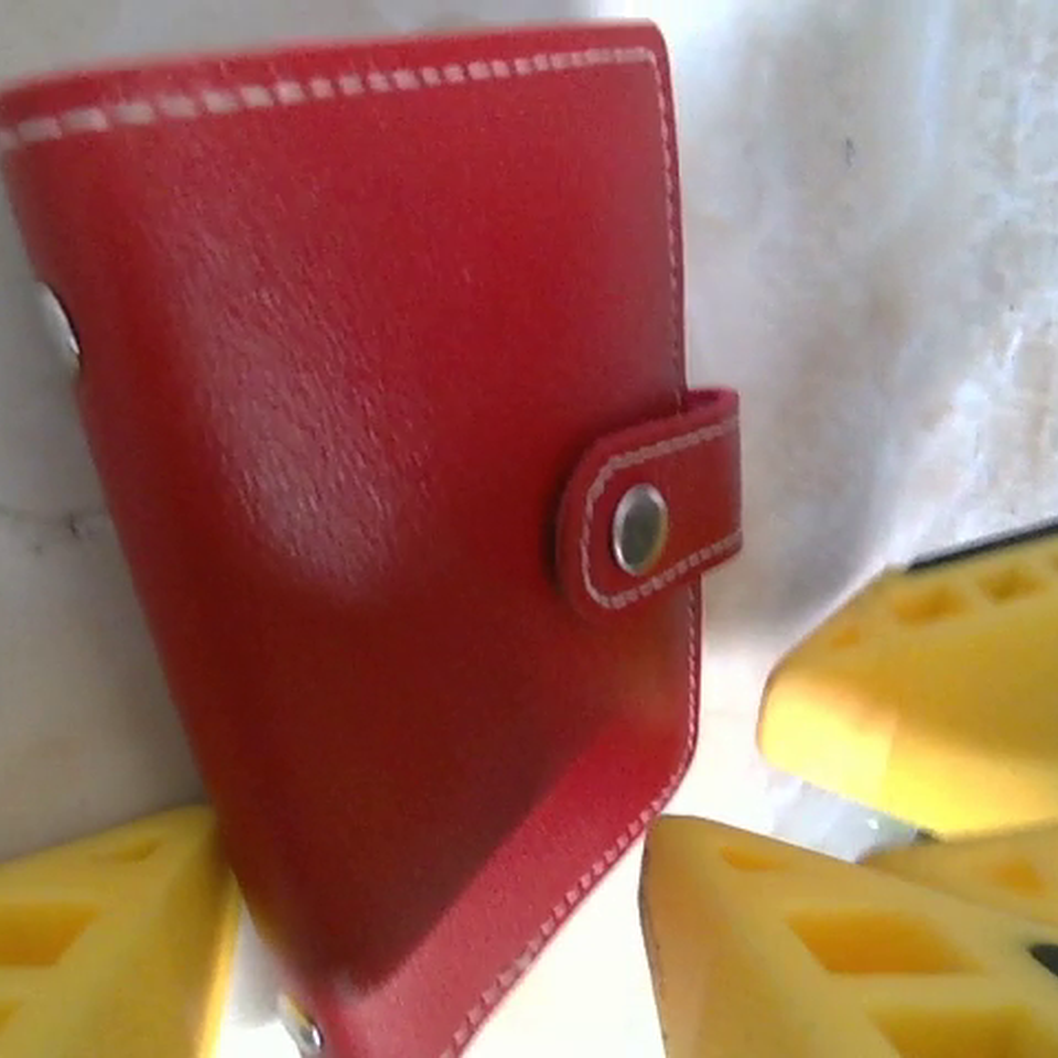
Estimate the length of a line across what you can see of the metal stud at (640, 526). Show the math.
Actual size ≈ 1.0 cm
Endpoints: (636, 573), (645, 484)
Size in the image = √((645 - 636)² + (573 - 484)²) = 89 px
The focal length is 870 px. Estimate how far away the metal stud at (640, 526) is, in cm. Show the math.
Distance = focal length × actual size / size in the image = 870 × 1.0 / 89 = 9.8 cm
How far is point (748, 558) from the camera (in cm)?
15.9
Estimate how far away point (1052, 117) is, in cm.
21.8
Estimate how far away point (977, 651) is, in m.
0.125
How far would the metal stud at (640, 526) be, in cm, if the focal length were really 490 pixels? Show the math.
Distance = focal length × actual size / size in the image = 490 × 1.0 / 89 = 5.5 cm
